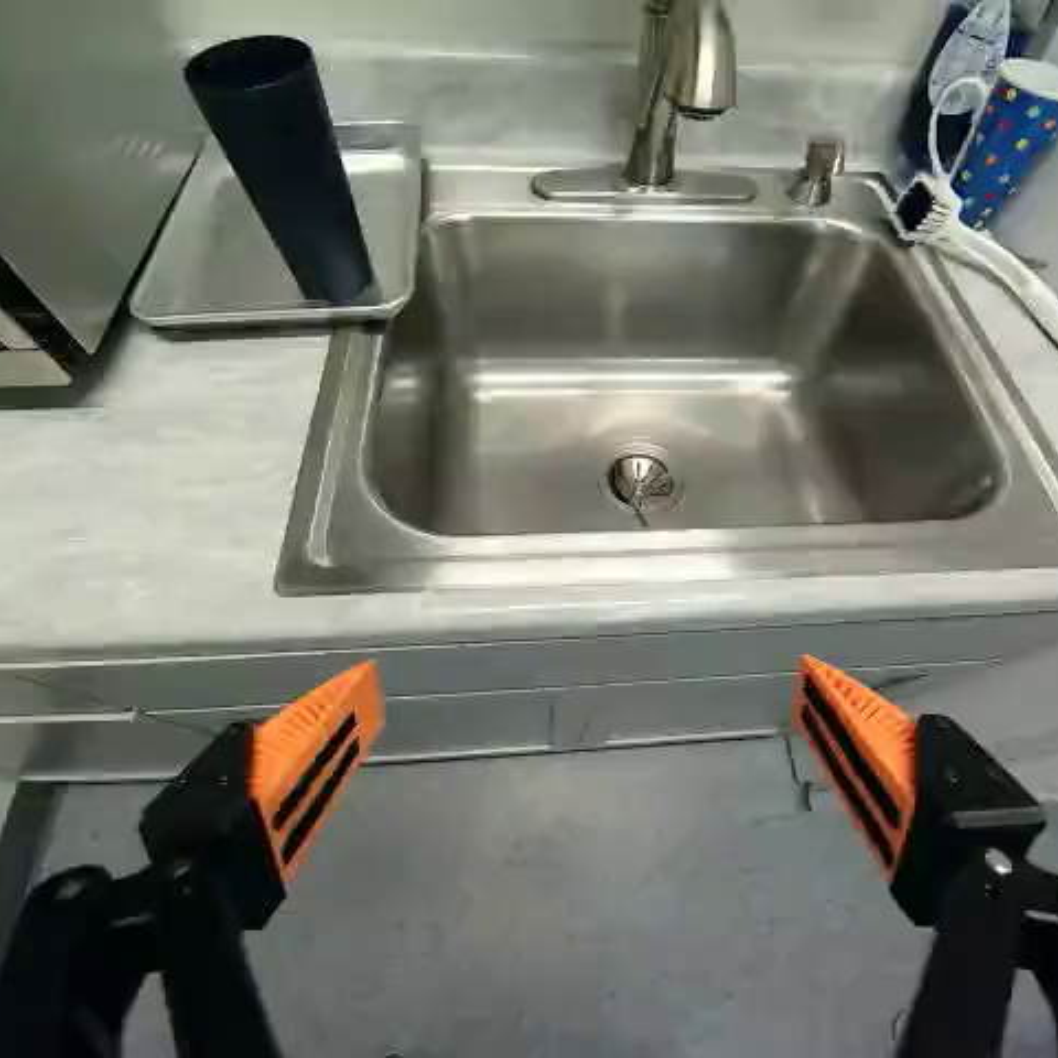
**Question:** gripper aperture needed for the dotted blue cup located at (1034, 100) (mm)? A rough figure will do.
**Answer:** 72 millimeters.

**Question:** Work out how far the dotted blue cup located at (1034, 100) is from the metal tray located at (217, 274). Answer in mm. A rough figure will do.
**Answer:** 797 millimeters.

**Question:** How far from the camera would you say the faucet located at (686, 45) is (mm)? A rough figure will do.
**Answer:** 352 millimeters.

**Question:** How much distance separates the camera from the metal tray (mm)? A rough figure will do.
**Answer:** 501 millimeters.

